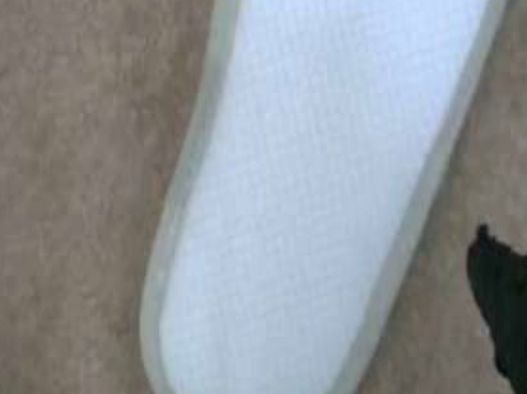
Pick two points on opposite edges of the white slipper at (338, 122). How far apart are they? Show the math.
Actual size: about 9.2 cm
Edge pixels: (200, 93), (451, 146)
Size in the image = sqrt((451 - 200)^2 + (146 - 93)^2) = 257 px
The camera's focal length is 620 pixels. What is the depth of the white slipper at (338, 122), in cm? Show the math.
Depth = focal length * actual size / size in the image = 620 * 9.2 / 257 = 22.2 cm
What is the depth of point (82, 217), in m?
0.270
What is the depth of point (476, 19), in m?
0.221
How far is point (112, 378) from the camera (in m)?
0.257
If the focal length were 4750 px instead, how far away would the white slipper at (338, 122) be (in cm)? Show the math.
Depth = focal length * actual size / size in the image = 4750 * 9.2 / 257 = 170.0 cm
